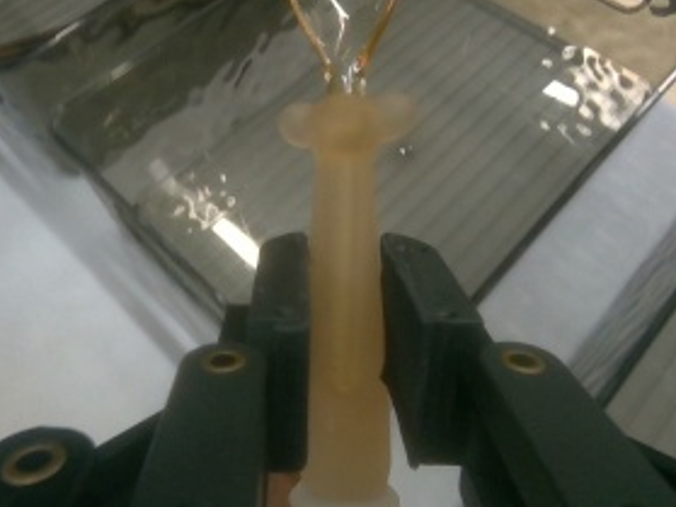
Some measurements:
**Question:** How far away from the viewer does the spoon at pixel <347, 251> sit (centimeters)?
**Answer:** 8.2 centimeters

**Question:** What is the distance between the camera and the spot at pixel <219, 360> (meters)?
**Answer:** 0.068 meters

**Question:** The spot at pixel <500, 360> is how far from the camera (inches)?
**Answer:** 2.8 inches

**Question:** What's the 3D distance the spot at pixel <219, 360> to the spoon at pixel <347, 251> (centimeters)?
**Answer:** 2.6 centimeters

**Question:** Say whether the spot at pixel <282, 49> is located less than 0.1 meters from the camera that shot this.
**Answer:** no

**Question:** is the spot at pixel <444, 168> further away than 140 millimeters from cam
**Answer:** yes

